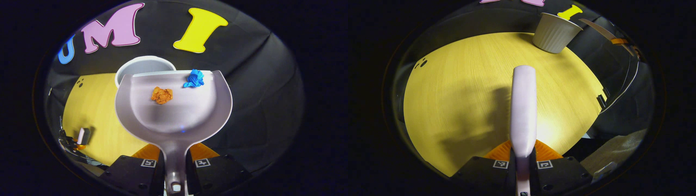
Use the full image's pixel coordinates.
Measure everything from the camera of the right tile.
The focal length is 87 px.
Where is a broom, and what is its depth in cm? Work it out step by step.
Pixel: (523, 109)
Opposite edges: (509, 130), (536, 130)
Size in the image = 536 − 509 = 27 px
Actual size ≈ 3.3 cm
Depth = focal length × actual size / size in the image = 87 × 3.3 / 27 = 10.6 cm
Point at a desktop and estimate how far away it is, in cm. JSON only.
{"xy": [462, 90], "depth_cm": 18.4}
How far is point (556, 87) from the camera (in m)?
0.247
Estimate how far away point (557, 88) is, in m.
0.246
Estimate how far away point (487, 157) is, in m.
0.076
